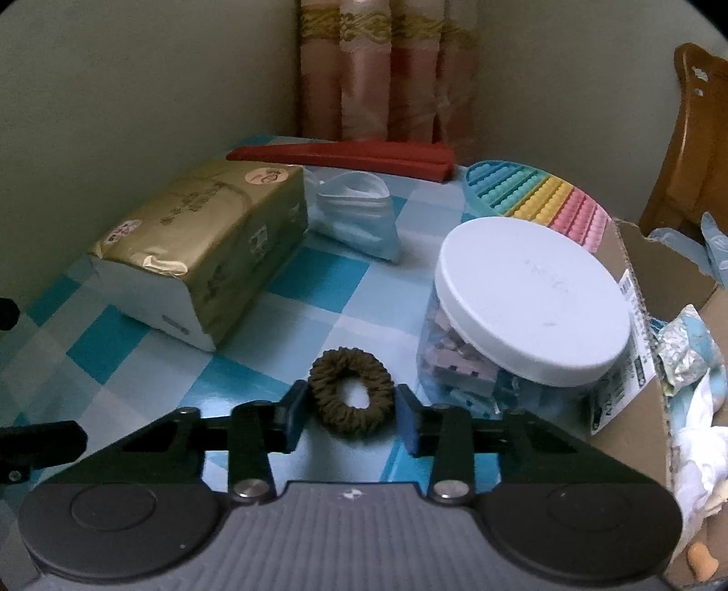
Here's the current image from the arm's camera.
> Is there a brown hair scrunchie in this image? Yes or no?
yes
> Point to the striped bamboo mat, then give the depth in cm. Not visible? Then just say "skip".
skip
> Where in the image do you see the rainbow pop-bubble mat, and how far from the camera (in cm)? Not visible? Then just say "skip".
(546,196), 33.7 cm
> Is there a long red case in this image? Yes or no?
yes
